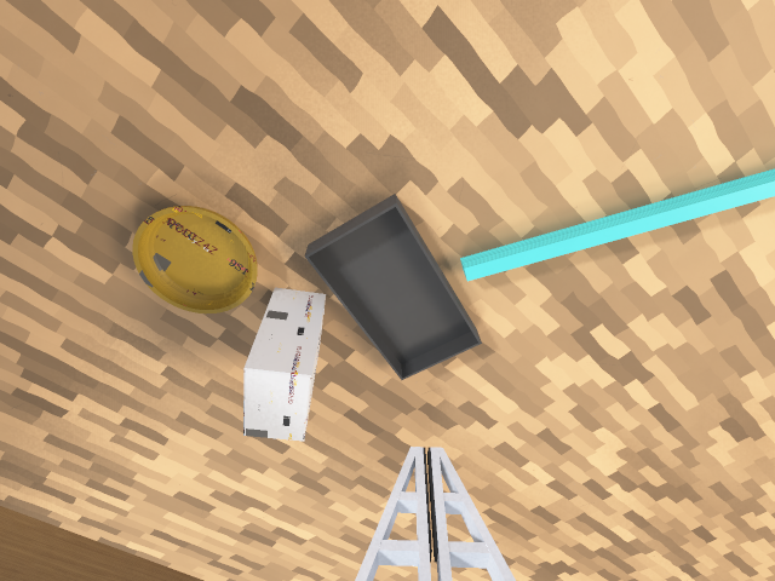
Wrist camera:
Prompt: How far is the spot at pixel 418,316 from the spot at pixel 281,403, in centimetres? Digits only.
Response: 11

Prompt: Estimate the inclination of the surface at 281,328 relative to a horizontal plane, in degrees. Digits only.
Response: 90

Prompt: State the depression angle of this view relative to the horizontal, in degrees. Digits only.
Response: 59

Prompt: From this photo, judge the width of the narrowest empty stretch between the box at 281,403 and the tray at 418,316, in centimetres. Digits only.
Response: 1

